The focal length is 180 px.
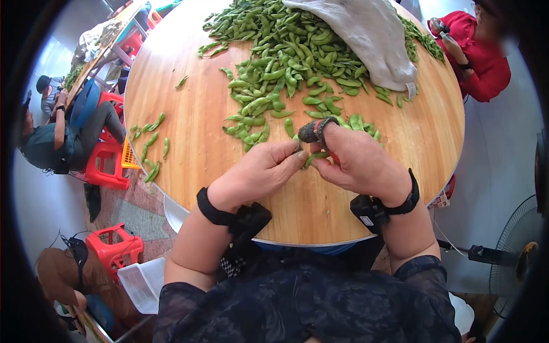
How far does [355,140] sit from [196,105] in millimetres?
305

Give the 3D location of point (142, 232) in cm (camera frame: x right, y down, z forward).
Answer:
(-112.2, 47.9, 102.8)

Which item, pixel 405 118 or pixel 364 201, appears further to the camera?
pixel 405 118

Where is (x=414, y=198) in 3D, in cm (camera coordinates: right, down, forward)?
(18.3, 3.4, 18.7)

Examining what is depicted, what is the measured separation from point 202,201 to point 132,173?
144.7cm

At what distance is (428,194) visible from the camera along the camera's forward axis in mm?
279

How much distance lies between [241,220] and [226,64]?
0.325 m

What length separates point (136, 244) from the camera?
933 mm

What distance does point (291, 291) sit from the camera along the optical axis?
0.712ft

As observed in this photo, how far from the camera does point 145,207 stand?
41.73 inches

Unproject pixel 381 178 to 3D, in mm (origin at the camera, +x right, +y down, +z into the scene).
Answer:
(114, 6, 176)

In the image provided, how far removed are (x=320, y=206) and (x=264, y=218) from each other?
3.73 inches

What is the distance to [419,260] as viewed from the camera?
19.8 cm

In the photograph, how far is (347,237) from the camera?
10.83 inches

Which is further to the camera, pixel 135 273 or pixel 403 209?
pixel 135 273

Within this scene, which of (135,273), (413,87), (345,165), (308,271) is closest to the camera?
(345,165)

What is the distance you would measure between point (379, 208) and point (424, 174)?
194mm

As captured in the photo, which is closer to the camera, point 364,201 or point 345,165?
point 345,165

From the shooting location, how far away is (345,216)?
0.278m

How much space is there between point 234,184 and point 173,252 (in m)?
0.179

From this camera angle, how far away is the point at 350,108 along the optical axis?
30.0 centimetres

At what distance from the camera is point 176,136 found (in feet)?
0.990

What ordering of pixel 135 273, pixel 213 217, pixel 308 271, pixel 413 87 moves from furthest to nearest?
pixel 135 273 → pixel 413 87 → pixel 308 271 → pixel 213 217
